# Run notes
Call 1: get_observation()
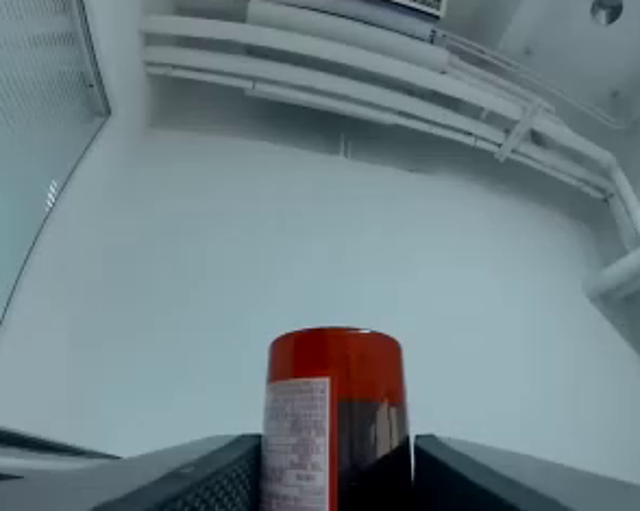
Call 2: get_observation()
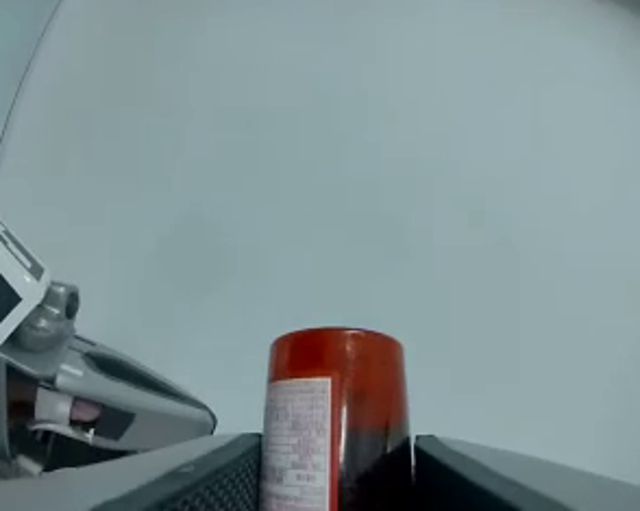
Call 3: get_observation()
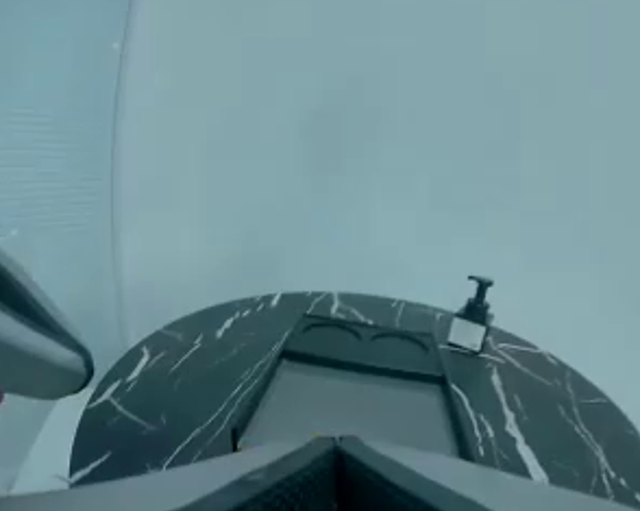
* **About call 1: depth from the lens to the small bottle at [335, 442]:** 0.09 metres
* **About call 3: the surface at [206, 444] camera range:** 0.32 metres
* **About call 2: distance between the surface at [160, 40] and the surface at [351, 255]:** 1.07 metres
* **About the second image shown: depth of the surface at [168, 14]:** 1.08 metres
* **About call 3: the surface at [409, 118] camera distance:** 0.78 metres
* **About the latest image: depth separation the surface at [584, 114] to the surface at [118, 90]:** 0.33 metres
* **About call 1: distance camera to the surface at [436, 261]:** 1.54 metres
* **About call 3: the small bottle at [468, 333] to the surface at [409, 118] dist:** 0.54 metres
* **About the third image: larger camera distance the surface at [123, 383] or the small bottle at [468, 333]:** the small bottle at [468, 333]
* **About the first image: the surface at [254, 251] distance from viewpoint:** 1.38 metres
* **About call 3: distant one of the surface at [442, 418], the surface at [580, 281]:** the surface at [580, 281]
